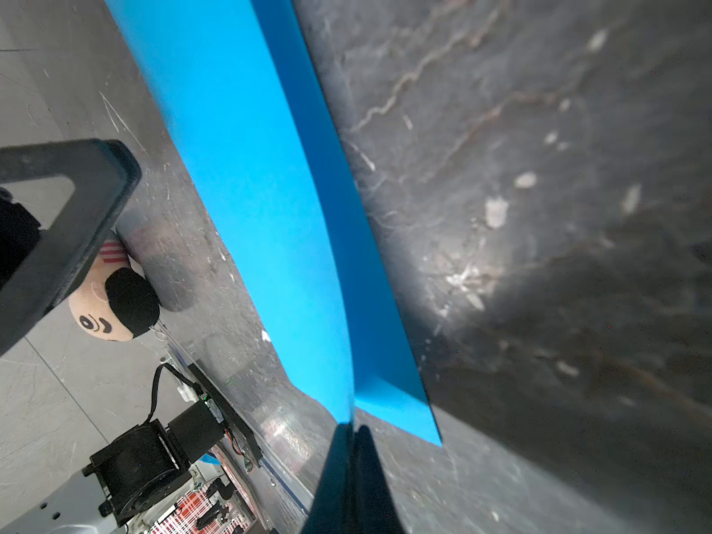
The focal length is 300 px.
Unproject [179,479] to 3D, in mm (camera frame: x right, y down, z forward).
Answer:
(-219, 247, 370)

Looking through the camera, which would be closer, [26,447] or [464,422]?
[464,422]

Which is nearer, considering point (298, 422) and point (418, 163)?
point (418, 163)

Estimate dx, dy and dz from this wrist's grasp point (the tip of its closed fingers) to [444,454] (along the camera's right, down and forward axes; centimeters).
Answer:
(3.2, 0.9, 0.8)

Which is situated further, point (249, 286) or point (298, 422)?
point (298, 422)

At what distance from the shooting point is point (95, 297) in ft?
1.305

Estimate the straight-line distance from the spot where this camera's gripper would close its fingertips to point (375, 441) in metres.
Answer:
0.049

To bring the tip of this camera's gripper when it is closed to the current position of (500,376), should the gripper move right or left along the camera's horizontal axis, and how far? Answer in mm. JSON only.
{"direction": "right", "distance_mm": 36}

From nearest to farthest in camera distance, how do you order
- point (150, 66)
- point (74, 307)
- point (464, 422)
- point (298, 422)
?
point (464, 422)
point (150, 66)
point (298, 422)
point (74, 307)

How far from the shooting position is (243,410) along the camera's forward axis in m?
0.347

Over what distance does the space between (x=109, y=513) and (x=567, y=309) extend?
0.472 m

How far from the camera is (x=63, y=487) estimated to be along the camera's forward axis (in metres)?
0.322

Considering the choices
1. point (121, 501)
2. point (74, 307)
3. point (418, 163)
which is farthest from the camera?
point (74, 307)

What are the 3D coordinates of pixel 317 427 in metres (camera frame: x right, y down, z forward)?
(-0.024, 0.093, 0.186)

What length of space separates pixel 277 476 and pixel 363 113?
43.6cm

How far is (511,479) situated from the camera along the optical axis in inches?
3.32

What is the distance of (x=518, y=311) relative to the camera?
62 mm

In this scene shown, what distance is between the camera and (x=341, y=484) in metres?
0.068

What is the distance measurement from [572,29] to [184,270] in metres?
0.281

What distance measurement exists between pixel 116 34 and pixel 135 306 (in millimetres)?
392

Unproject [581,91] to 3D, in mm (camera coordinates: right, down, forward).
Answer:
(31, -23, 42)

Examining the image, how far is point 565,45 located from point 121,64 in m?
0.197

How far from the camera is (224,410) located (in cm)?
40.6

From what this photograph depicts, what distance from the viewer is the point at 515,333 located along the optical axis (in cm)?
6.5

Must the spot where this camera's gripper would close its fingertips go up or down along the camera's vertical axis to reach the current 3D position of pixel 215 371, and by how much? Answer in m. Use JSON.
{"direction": "down", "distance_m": 0.071}

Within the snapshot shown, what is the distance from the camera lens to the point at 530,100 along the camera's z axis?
0.046m

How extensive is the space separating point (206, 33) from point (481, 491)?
0.498 feet
